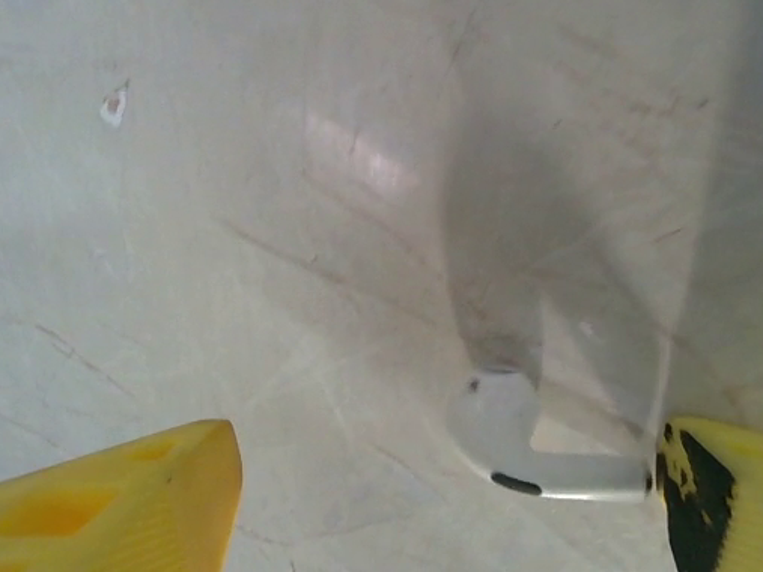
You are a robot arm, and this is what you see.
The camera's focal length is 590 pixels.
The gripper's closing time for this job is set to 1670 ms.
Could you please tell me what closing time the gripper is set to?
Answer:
The gripper's closing time is set to 1670 ms.
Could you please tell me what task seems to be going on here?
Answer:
The gripper seems to be about to pick up an earbud from a scuffed surface.
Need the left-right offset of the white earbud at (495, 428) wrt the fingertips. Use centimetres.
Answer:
Right by 0.9 cm.
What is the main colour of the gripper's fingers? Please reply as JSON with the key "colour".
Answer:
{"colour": "yellow"}
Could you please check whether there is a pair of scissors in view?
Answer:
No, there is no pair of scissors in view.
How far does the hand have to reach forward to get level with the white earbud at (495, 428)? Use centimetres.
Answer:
1.0 cm.
